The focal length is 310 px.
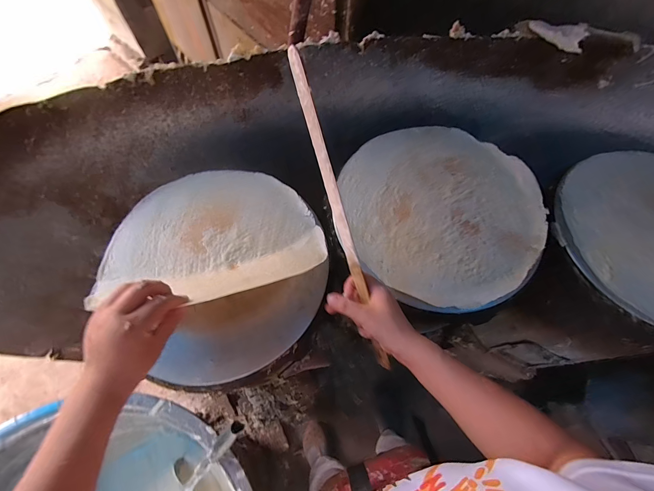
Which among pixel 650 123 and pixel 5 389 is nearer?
pixel 650 123

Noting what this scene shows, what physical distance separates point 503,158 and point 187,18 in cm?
146.1

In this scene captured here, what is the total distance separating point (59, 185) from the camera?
2.142 feet

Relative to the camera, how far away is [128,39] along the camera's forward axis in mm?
1823

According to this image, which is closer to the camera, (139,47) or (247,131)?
(247,131)

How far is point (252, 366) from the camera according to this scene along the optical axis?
0.47 metres

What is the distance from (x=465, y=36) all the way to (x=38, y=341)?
1182 millimetres

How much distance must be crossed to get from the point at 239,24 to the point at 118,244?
0.91 meters

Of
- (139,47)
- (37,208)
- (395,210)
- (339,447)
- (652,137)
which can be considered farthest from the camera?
(139,47)

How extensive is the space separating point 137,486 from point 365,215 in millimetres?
681

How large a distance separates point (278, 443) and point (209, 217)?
960 mm

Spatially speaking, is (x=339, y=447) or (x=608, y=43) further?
(x=339, y=447)

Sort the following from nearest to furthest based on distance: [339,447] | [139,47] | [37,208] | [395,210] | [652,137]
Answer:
[395,210] → [37,208] → [652,137] → [339,447] → [139,47]

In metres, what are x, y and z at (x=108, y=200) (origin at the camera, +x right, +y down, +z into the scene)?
(-0.528, -0.109, 0.754)

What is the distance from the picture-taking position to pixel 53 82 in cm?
186.3

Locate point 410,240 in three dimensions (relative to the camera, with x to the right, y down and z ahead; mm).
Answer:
(145, -8, 542)

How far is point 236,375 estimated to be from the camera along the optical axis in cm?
45.9

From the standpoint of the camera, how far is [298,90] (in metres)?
0.40

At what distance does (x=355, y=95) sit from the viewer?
0.69 metres

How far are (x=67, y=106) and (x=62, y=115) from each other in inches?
0.88

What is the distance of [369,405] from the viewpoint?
1.24 metres

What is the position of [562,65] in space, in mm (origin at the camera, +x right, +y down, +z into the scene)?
(484, -371, 641)

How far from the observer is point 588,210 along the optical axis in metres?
0.59
